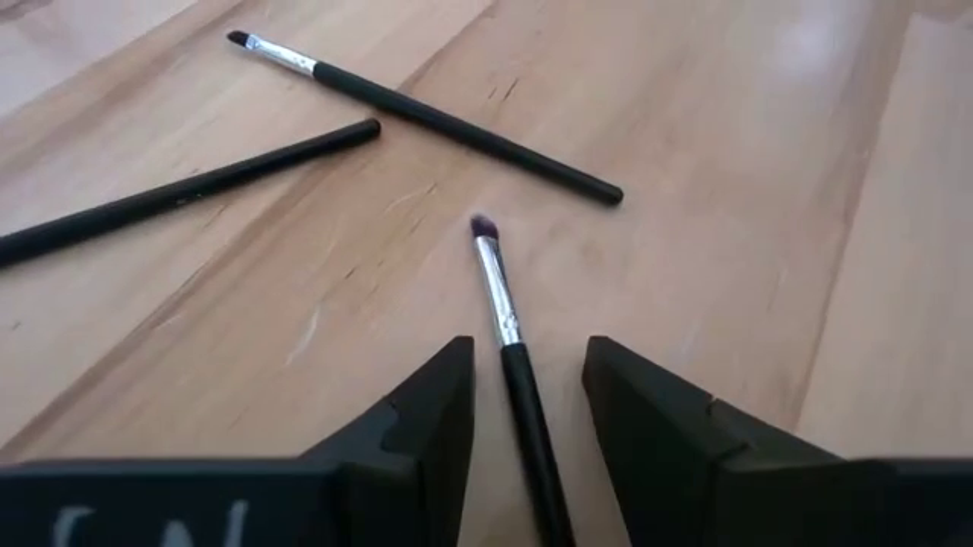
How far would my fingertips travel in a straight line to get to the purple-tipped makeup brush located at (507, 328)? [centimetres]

1.0 cm, roughly.

